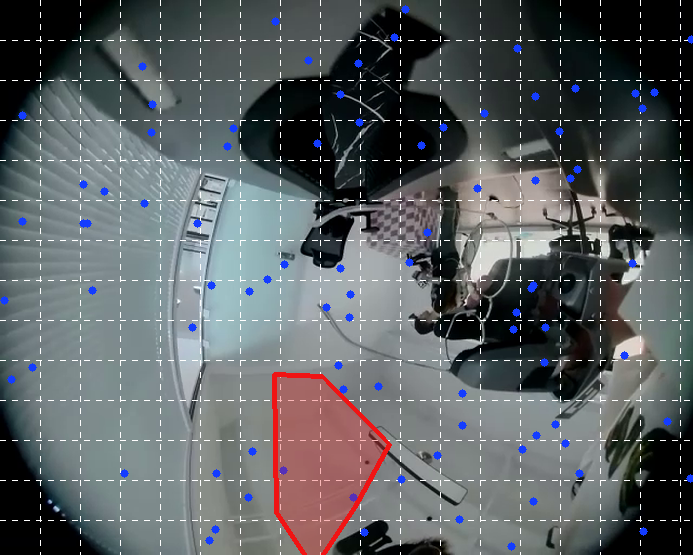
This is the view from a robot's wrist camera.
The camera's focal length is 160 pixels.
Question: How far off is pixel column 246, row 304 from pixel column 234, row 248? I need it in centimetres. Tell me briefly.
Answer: Straight line: 63 centimetres.

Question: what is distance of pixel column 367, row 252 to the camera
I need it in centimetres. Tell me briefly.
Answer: It's roughly 267 centimetres from the lens.

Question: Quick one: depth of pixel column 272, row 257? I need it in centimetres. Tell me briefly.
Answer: Its depth is about 182 centimetres.

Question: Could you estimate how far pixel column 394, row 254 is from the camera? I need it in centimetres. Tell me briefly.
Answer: The depth is 212 centimetres.

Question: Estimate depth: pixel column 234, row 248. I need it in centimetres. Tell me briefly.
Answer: It's roughly 157 centimetres from the lens.

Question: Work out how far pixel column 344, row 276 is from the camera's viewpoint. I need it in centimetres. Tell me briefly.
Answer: Roughly 246 centimetres from the viewpoint.

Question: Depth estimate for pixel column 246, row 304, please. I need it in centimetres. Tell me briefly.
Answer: About 169 centimetres from the camera.

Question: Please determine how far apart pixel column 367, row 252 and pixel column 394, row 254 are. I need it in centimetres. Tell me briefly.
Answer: My estimate is 63 centimetres.

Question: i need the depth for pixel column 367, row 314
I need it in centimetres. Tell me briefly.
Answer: The camera is 284 centimetres from pixel column 367, row 314.

